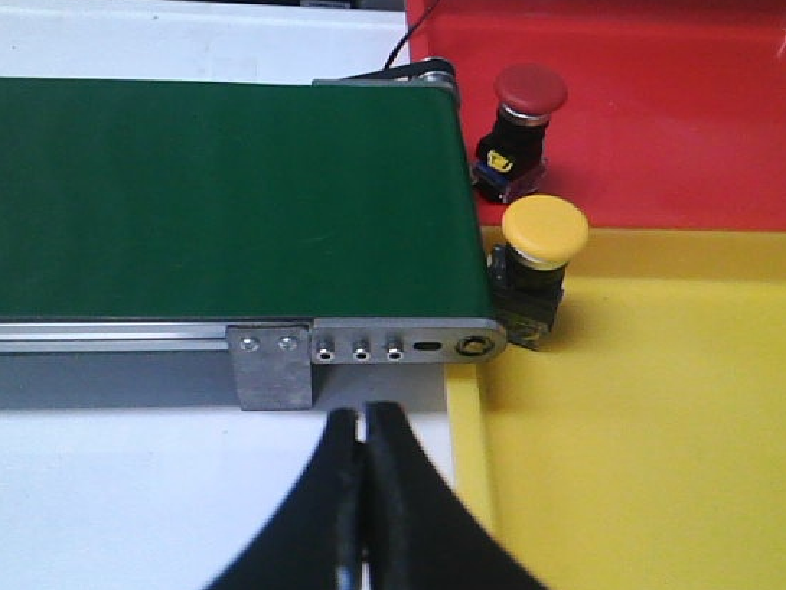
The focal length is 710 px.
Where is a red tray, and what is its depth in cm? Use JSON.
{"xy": [691, 126], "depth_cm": 48.3}
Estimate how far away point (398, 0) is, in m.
0.553
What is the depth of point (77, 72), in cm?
48.4
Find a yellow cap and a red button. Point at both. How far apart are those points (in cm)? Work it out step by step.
Yellow cap: pixel (544, 225), depth ≈ 31.1 cm
Red button: pixel (528, 88), depth ≈ 37.0 cm
Offset across the image ≈ 7.5 cm
Depth offset = 37.0 − 31.1 = 5.9 cm
Distance = √(offset across the image² + depth offset²) = √(7.5² + 5.9²) = 9.5 cm
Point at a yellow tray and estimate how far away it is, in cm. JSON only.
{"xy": [643, 458], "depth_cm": 32.8}
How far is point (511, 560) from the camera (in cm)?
7.2
